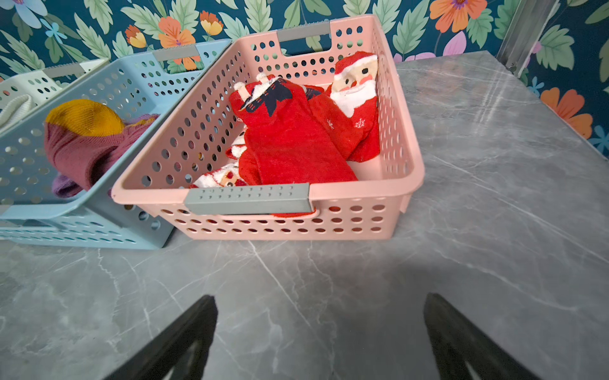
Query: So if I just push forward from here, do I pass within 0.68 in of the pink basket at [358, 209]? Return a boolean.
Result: false
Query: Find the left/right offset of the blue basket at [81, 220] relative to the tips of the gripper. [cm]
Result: left: 18.4
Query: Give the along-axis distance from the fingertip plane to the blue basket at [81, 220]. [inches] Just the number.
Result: 2.9
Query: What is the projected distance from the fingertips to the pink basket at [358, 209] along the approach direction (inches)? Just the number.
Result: 2.5
